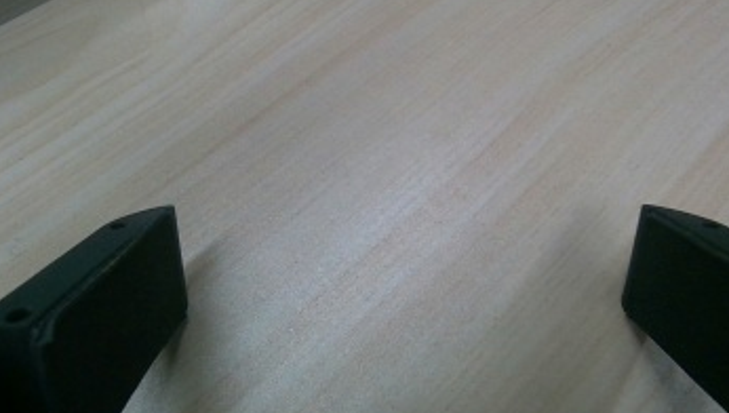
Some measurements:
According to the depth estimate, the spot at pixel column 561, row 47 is six inches from the camera.
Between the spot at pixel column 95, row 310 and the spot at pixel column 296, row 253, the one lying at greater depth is the spot at pixel column 296, row 253.
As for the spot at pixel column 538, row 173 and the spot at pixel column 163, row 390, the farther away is the spot at pixel column 538, row 173.
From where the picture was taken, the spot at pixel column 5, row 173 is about five inches away.
